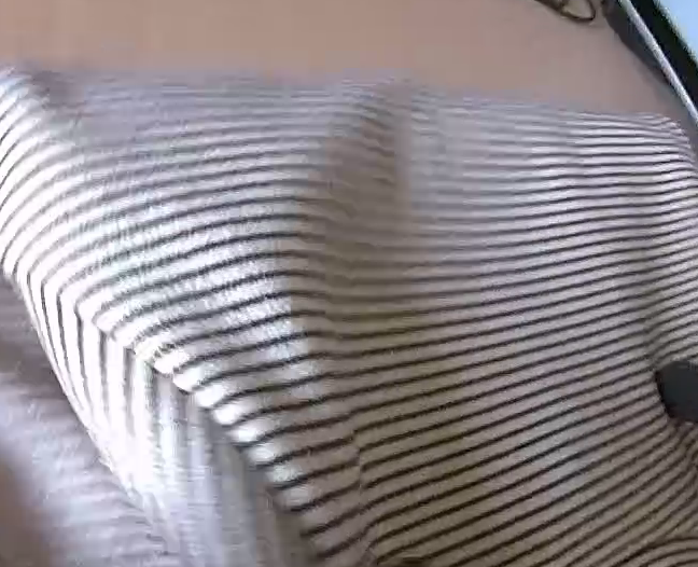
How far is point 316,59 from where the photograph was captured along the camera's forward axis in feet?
0.968

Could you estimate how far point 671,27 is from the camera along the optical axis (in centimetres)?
49.3

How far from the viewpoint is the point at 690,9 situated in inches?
18.94

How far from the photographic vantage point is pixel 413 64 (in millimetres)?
333

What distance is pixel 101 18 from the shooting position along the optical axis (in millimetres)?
244
